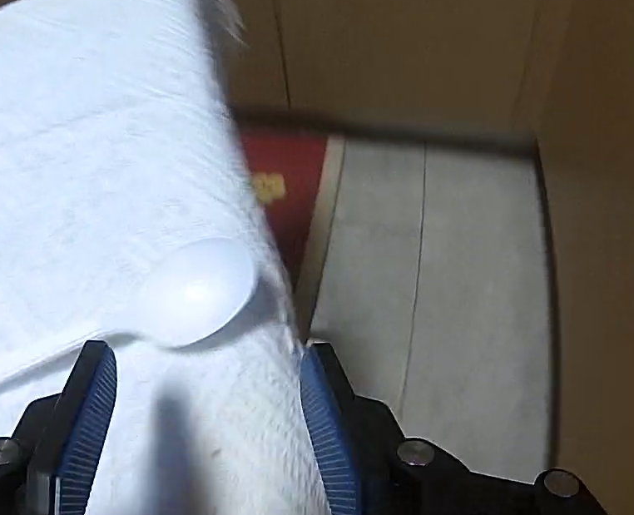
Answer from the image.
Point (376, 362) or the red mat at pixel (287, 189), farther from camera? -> The red mat at pixel (287, 189) sits farther back.
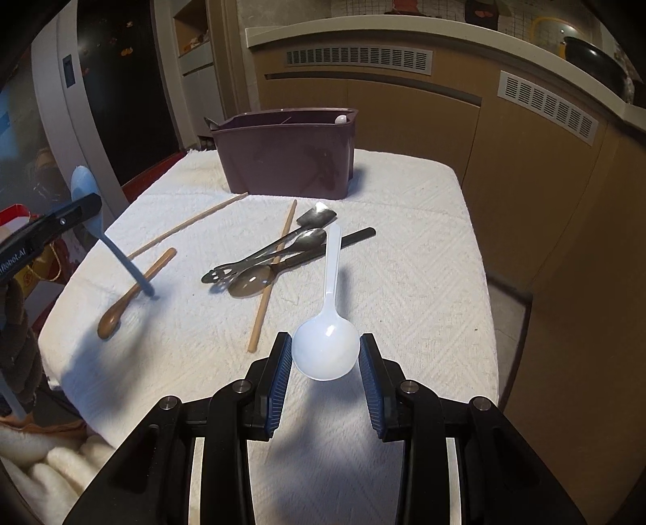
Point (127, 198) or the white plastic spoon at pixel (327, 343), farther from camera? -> Point (127, 198) sits farther back.
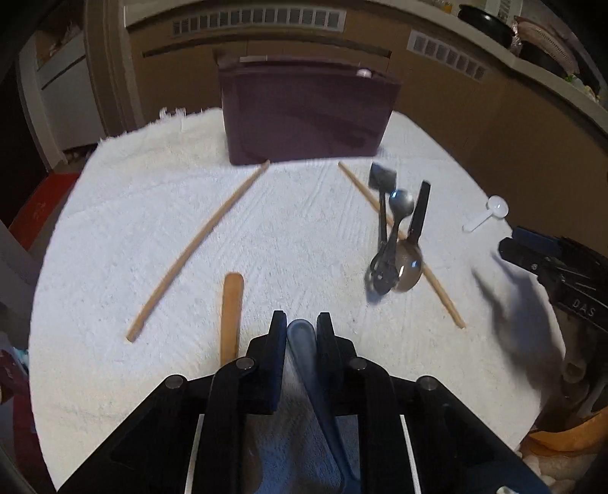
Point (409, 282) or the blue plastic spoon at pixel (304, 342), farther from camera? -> Point (409, 282) sits farther back.
